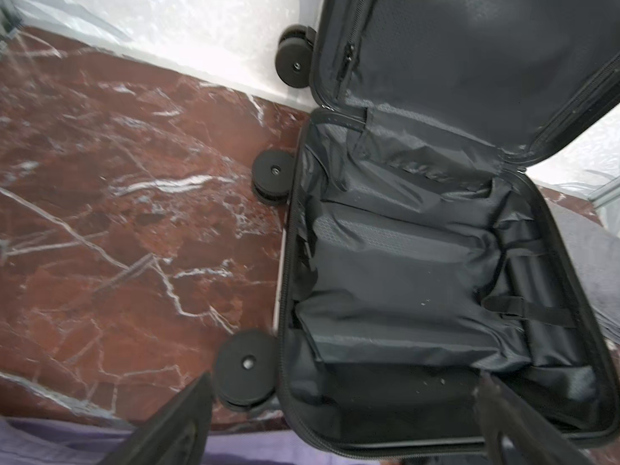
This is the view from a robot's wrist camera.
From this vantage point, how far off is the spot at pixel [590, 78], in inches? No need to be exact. 12
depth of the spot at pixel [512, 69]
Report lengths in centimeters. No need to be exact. 31
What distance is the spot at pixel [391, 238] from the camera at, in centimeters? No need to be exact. 38
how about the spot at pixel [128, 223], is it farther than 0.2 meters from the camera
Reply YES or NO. YES
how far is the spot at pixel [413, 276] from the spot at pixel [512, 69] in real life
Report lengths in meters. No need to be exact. 0.26
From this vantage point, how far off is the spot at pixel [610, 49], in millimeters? 274
